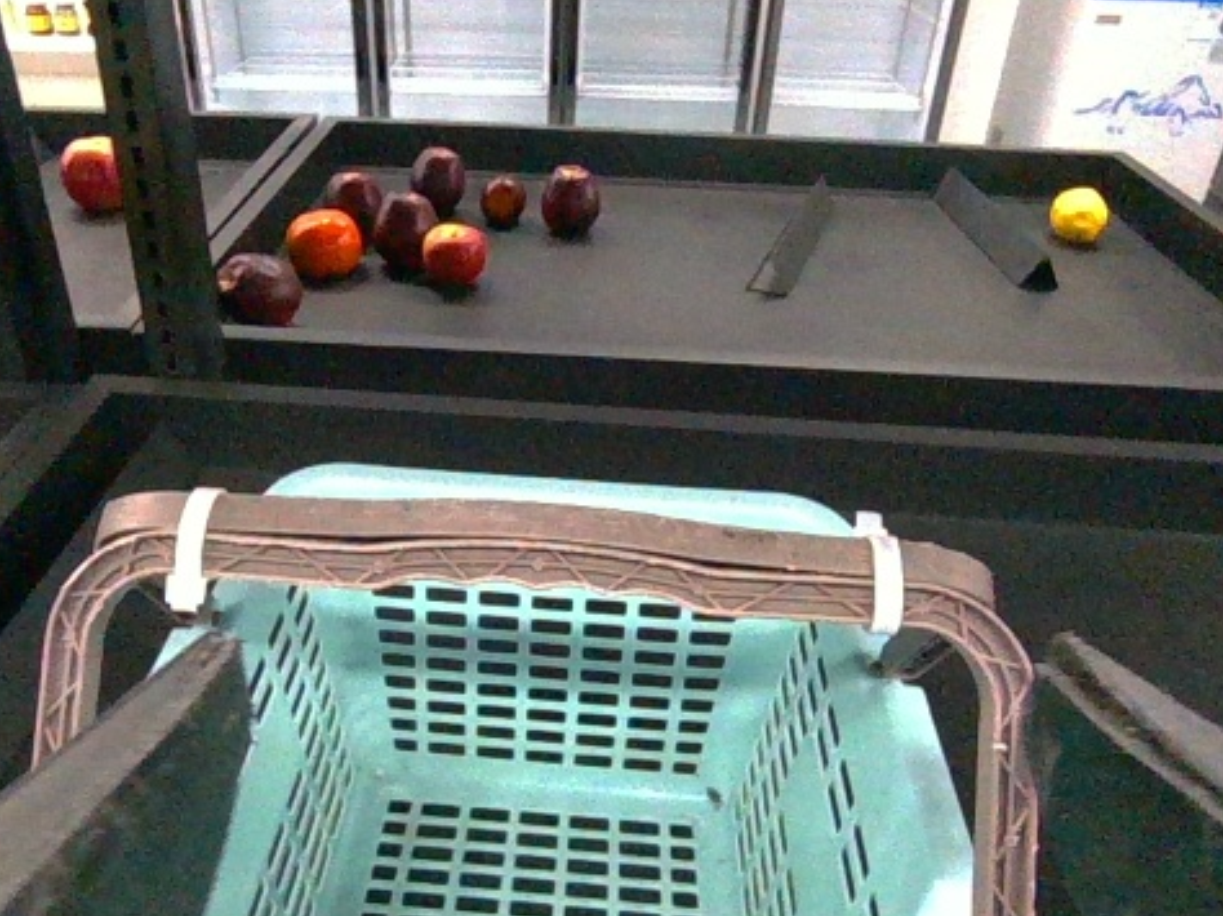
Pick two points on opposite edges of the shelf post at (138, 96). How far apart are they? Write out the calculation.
Real size ≈ 5.9 cm
Endpoints: (107, 102), (186, 89)
Size in pixels = √((186 − 107)² + (102 − 89)²) = 80 px
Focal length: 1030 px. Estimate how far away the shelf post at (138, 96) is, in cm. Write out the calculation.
Distance = focal length × real size ÷ size in pixels = 1030 × 5.9 ÷ 80 = 76.0 cm
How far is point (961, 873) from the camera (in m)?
0.328
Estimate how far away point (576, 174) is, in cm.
130.1
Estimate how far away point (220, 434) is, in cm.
84.7
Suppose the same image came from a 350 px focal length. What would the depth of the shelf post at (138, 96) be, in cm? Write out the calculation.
Distance = focal length × real size ÷ size in pixels = 350 × 5.9 ÷ 80 = 25.8 cm
